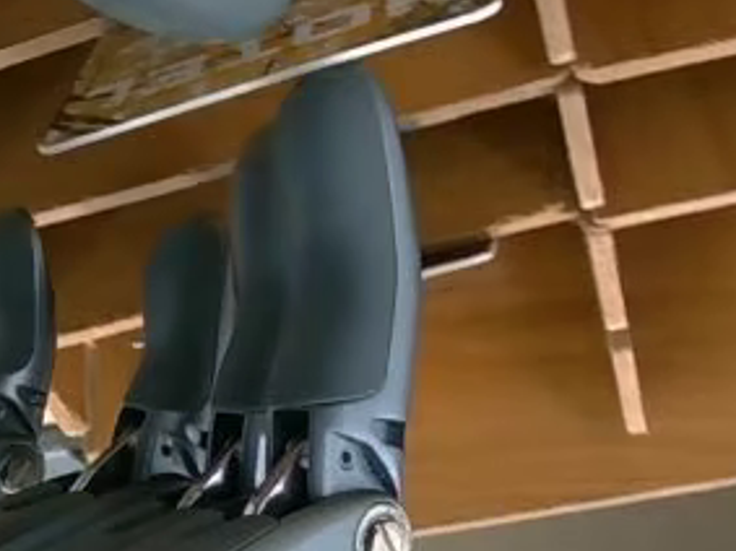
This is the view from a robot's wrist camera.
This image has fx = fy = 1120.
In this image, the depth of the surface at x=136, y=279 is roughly 0.193 m.
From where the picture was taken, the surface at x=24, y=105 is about 0.188 m away.
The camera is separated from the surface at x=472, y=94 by 0.164 m.
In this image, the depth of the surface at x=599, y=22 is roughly 0.170 m.
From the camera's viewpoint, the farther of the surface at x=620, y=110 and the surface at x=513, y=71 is the surface at x=620, y=110.
